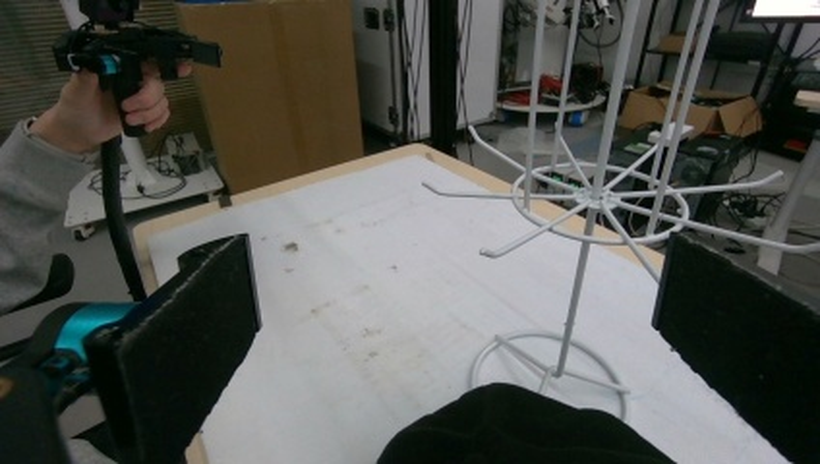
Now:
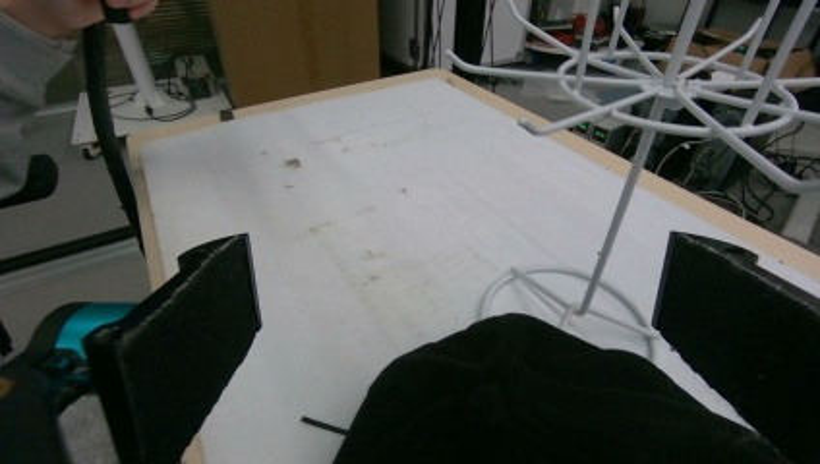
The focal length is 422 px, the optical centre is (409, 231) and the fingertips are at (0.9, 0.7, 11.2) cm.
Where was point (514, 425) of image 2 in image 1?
out of view
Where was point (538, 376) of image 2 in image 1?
[517, 442]
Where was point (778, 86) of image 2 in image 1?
[675, 194]
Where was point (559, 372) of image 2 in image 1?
[539, 435]
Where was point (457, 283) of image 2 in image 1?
[448, 353]
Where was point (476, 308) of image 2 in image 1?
[467, 376]
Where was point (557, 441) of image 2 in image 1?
out of view
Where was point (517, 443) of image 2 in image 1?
out of view
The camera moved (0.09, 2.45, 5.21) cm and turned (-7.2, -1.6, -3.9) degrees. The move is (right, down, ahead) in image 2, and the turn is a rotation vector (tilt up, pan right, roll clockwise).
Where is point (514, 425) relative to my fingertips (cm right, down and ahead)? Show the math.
Same point in image 1: out of view, so can't triangulate
Depth by eye: about 16.5 cm
Right of the camera = (x - centre x) * depth / focal length = (514 - 409) * 16.5 / 422 = 4.1 cm
Down from the camera = (y - centre y) * depth / focal length = (425 - 231) * 16.5 / 422 = 7.6 cm
From the fingertips = (right, down, depth) - fingertips = (4.1, 7.6, 16.5) - (0.9, 0.7, 11.2) = (3.2, 6.9, 5.3) cm
Would the fingertips close on that exact spot? no
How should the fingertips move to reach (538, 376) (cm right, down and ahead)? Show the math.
Same point in image 1: (517, 442)
Lens distortion: small
Without the rotation = (517, 442) rotated by (7.2, 1.6, 3.9) degrees = (511, 387)
Parallax in x = 511 - 538 = -27 px
Pixels from centre = 511 - 409 = 102 px
Depth = (focal length * move right - pixels from centre * move ahead) / parallax = (422 * 0.09 - 102 * 5.21) / (-27) = (37.98 - 531.42) / (-27) = -493.44 / (-27) = 18.3 cm
Right of the camera = (x - centre x) * depth / focal length = (538 - 409) * 18.3 / 422 = 5.6 cm
Down from the camera = (y - centre y) * depth / focal length = (376 - 231) * 18.3 / 422 = 6.3 cm
From the fingertips = (right, down, depth) - fingertips = (5.6, 6.3, 18.3) - (0.9, 0.7, 11.2) = (4.7, 5.6, 7.1) cm
Would the fingertips close on that exact spot? no
